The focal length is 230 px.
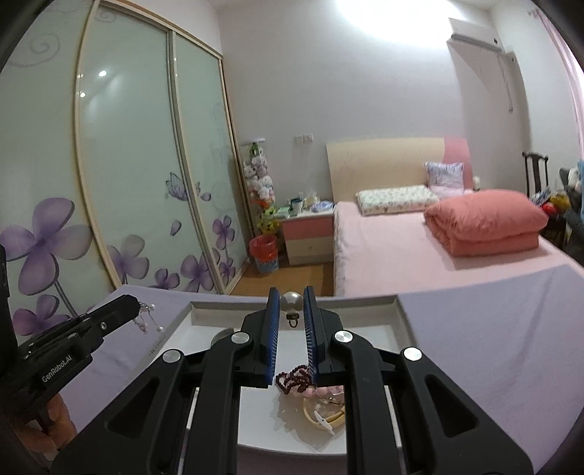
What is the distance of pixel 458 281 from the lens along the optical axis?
0.729m

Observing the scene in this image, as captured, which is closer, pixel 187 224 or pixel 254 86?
pixel 187 224

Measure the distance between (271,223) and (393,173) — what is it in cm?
122.9

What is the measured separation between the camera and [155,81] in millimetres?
993

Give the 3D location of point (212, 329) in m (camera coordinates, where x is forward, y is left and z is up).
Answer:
(0.316, 0.123, -0.143)

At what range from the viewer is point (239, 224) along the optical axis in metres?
2.125

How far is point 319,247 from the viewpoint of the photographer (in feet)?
6.361

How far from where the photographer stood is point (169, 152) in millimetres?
1221

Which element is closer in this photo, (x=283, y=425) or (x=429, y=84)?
(x=283, y=425)

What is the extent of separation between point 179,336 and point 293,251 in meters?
1.727

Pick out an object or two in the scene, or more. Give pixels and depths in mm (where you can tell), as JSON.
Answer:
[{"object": "tray", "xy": [399, 312], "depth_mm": 258}, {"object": "gold bangle", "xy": [323, 413]}, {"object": "dark red bead bracelet", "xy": [292, 380]}, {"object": "pearl earring", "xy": [291, 303], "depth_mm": 118}]

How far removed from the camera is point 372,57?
1.546m

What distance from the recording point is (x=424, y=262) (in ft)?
3.018

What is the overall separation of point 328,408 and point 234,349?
5.94 inches

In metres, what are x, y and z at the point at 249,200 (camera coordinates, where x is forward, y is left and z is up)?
(2.159, 0.408, 0.360)

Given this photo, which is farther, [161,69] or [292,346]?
[161,69]

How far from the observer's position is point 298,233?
1.939 m

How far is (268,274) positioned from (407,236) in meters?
1.238
